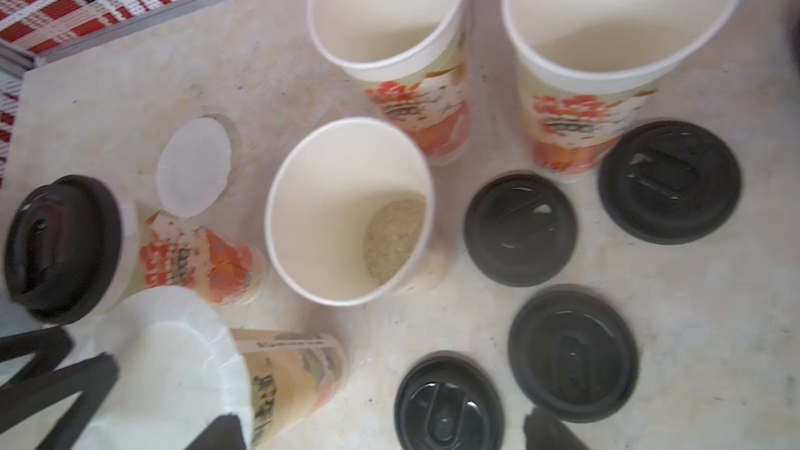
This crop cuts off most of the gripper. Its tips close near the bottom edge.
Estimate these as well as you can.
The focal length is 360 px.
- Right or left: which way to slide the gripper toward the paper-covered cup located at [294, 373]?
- Left
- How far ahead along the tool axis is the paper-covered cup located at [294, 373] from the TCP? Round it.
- About 12 centimeters
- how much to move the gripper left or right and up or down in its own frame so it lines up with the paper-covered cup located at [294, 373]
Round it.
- Left: 6 centimeters, down: 10 centimeters
